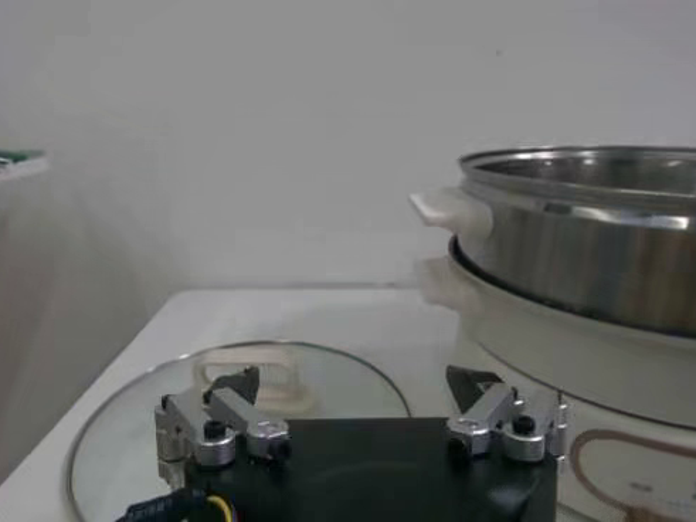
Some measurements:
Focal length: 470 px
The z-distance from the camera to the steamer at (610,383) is 26.9 centimetres.
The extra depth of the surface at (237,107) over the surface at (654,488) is 37.1 centimetres.
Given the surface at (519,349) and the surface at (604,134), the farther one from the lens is the surface at (604,134).
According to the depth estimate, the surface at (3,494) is 32.7 centimetres from the camera.
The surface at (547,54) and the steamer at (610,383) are 49.4 centimetres apart.
